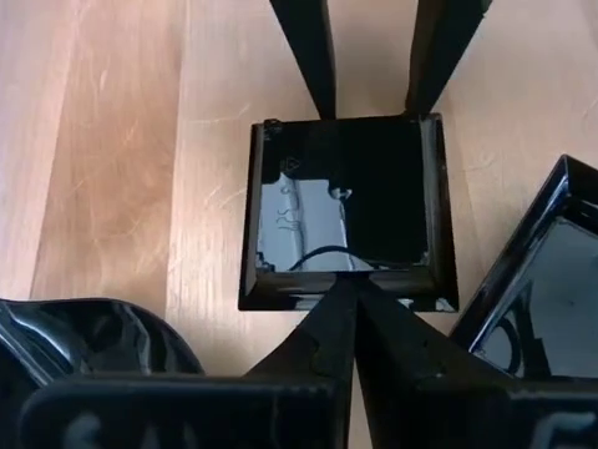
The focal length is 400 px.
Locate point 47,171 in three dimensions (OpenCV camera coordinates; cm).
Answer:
(-9.2, -1.9, 14.9)

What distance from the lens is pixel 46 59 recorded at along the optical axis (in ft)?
0.557

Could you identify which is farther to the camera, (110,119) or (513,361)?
(110,119)

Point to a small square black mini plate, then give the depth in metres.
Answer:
(345, 198), 0.115 metres

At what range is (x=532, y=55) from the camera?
5.11 inches

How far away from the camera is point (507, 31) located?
0.442 feet

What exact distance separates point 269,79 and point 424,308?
95 millimetres

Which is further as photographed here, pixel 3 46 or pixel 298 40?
pixel 3 46

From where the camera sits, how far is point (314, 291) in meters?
0.109

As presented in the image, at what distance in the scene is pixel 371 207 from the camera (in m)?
0.113

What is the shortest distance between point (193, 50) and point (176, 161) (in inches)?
1.90

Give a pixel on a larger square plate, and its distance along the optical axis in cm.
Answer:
(584, 287), 9.7 cm

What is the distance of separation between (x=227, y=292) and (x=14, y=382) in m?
0.058

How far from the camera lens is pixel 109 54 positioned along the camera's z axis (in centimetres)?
16.4

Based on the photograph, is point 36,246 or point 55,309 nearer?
point 55,309

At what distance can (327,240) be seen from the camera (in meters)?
0.111

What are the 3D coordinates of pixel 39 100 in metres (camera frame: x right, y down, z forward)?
(-0.103, -0.049, 0.163)

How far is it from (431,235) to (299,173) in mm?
42

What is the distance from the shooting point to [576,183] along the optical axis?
0.327 feet
